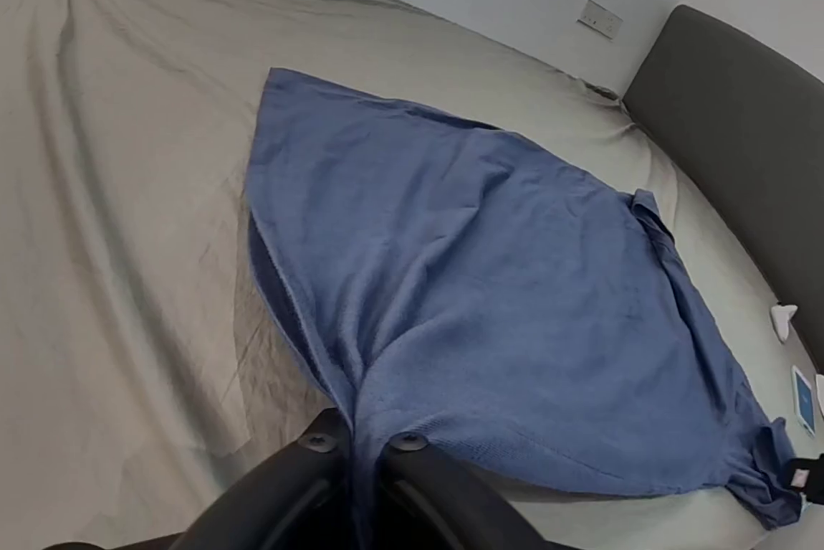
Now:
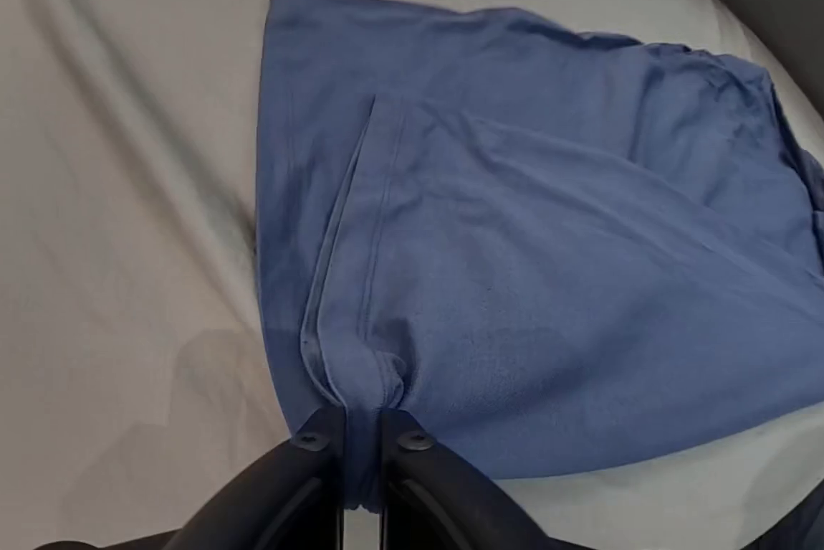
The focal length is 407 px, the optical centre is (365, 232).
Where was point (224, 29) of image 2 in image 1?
[171, 147]
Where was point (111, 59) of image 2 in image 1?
[81, 151]
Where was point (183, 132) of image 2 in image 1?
[116, 225]
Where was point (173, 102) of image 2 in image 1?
[116, 200]
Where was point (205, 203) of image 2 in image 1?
[117, 281]
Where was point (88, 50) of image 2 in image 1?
[66, 138]
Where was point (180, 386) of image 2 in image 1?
[66, 402]
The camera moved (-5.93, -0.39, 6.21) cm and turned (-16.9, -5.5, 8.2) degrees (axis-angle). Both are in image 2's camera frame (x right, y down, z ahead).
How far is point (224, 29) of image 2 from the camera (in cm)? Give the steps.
Same point in image 1: (171, 147)
Lens distortion: too large to triangulate
Depth by eye ≈ 26.2 cm
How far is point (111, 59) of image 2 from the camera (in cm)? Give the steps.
Same point in image 1: (81, 151)
Lens distortion: too large to triangulate
Depth by eye ≈ 23.2 cm
